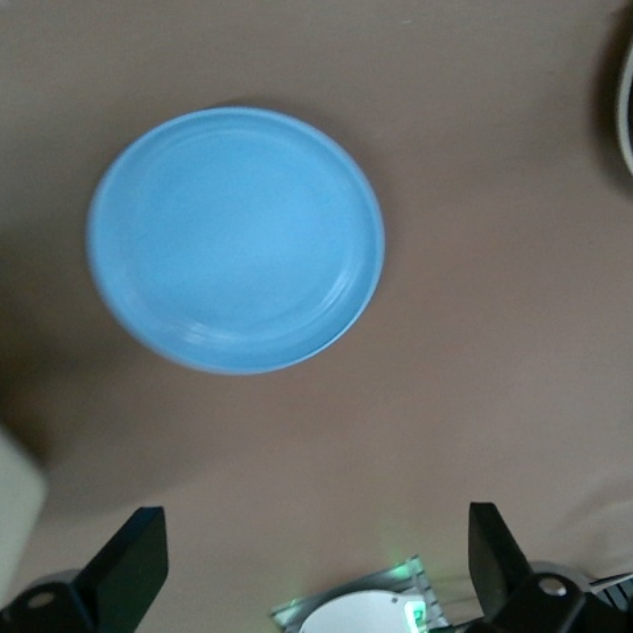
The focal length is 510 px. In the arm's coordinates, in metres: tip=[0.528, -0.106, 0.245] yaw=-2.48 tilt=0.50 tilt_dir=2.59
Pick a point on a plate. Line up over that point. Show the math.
Plate: pixel (236, 234)
Where the gripper would land: (271, 234)
Gap right in the picture ≈ -0.025 m
Gap up in the picture ≈ 0.003 m
Picture right, in the arm's axes = (cos(yaw), sin(yaw)) = (cos(-2.48), sin(-2.48)) = (-0.789, -0.614)
Picture up, in the arm's axes = (-sin(yaw), cos(yaw)) = (0.614, -0.789)
Move = gap right × picture right + gap up × picture up = -0.025 × (-0.789, -0.614) + 0.003 × (0.614, -0.789) = (0.022, 0.013) m
Target = tip + move = (0.528, -0.106) + (0.022, 0.013) = (0.550, -0.093) m
Length of the move = √(0.022² + 0.013²) = 0.026 m
Already lined up (within 0.02 m)? 0.026 ≥ 0.02, so no
